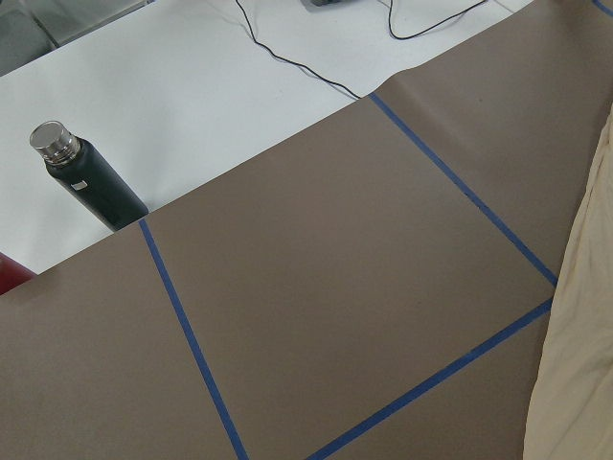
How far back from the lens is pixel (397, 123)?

~66.6cm.

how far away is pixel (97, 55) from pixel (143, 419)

~86.9cm.

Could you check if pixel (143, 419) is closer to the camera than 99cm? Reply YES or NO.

YES.

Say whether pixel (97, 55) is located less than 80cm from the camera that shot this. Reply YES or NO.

NO.

